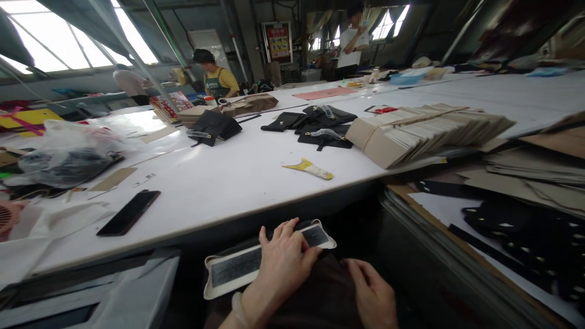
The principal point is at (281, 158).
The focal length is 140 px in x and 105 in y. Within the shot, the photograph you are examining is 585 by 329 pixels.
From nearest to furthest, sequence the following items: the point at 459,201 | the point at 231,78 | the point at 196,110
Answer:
the point at 459,201 < the point at 196,110 < the point at 231,78

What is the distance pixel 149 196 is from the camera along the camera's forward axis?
1.525 feet

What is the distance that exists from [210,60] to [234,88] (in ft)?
1.281

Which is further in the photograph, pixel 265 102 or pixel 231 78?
pixel 231 78

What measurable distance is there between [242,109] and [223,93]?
958 millimetres

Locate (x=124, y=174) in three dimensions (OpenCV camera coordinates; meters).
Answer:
(-0.643, 0.085, 0.582)

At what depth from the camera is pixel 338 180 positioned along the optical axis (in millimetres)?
436

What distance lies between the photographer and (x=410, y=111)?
0.565 m

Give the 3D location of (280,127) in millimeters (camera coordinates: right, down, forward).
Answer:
(-4, -226, 778)

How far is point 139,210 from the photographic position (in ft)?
1.396

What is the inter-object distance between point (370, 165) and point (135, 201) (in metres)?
0.779

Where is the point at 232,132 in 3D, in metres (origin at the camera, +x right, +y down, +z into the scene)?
(-0.256, -0.188, 0.752)

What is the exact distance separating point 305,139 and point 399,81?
1.483 metres

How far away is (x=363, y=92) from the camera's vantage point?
4.067 ft

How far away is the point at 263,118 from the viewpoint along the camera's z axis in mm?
930

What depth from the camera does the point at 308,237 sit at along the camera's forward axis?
302 millimetres

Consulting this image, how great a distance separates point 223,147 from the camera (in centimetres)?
69.5

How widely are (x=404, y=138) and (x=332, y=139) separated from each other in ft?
0.816

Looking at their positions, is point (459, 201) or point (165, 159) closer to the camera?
point (459, 201)

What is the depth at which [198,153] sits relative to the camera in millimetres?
673

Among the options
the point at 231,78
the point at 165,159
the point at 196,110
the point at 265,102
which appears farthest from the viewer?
the point at 231,78

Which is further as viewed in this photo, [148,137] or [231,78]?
[231,78]

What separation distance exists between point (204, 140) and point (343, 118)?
0.735 m
